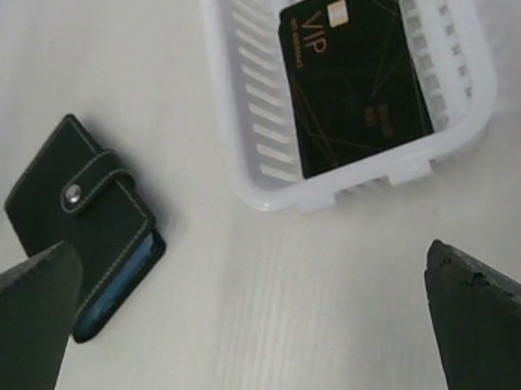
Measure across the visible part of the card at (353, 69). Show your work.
True size: about 5.4 cm
Edge pixels: (290, 86), (409, 56)
Size in pixels = sqrt((409 - 290)^2 + (86 - 56)^2) = 123 px
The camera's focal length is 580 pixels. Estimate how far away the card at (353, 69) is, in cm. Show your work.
Distance from the camera = focal length * true size / size in pixels = 580 * 5.4 / 123 = 25.5 cm
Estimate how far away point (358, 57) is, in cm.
24.5
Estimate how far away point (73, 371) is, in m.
0.307
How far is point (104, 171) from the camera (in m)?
0.302
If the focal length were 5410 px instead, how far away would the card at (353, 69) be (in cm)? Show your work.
Distance from the camera = focal length * true size / size in pixels = 5410 * 5.4 / 123 = 237.5 cm
